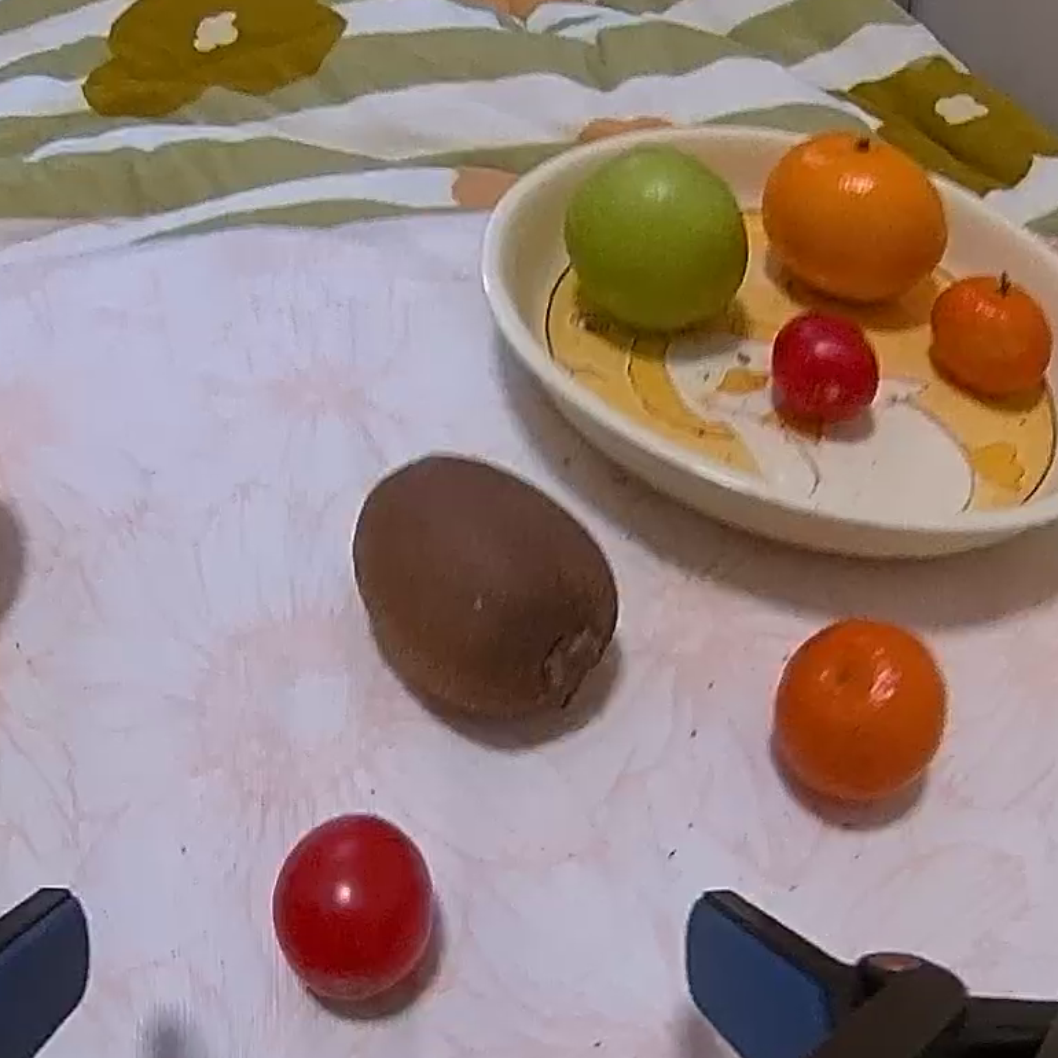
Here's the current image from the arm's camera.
**Is the small red tomato at (352, 896) or the brown kiwi bigger in real life?**
brown kiwi

**Image-space vertical direction needed to move the small red tomato at (352, 896) onto the brown kiwi: up or down?**
up

**To be horizontally centred in the wrist-camera photo, does the small red tomato at (352, 896) need to move right or left?**
right

